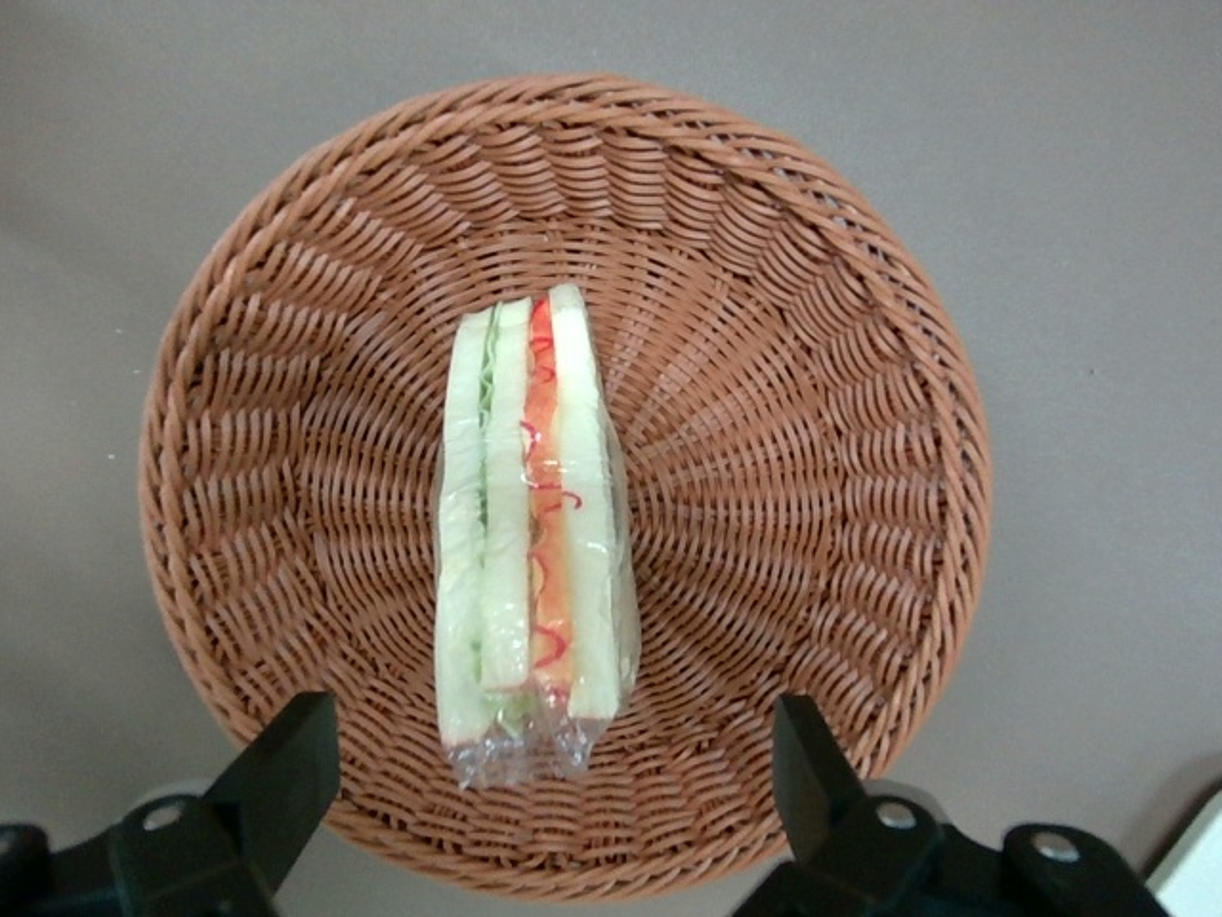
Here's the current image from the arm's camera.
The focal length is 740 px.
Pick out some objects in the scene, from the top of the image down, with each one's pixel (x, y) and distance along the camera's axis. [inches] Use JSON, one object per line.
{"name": "brown wicker basket", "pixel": [795, 405], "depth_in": 11.2}
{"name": "wrapped sandwich", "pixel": [537, 633], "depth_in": 7.5}

